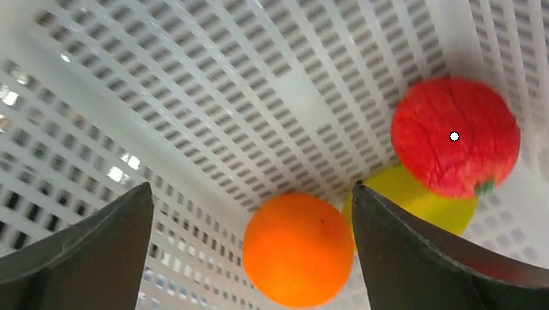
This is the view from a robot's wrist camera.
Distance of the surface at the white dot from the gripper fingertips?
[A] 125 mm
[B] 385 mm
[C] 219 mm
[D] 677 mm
A
